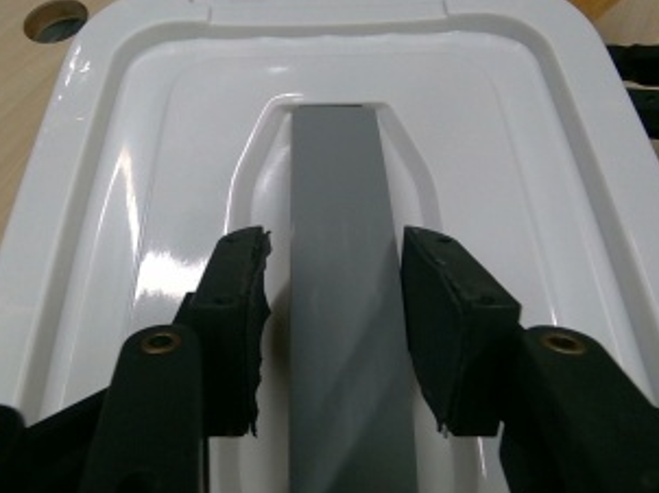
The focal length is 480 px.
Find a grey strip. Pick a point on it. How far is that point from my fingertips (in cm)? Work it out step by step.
Where the fingertips would meet: pixel (335, 275), depth: about 11.4 cm
Grey strip: pixel (354, 459), depth: about 8.8 cm
Ahead = object depth - fingertip depth = 8.8 - 11.4 = -2.6 cm
Right of the fingertips: about 0.2 cm
Down from the fingertips: about 3.3 cm
Distance = sqrt(ahead^2 + right^2 + down^2) = sqrt((-2.6)^2 + 0.2^2 + 3.3^2) = 4.2 cm
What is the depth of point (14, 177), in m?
0.295
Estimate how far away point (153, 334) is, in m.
0.073
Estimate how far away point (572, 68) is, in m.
0.183
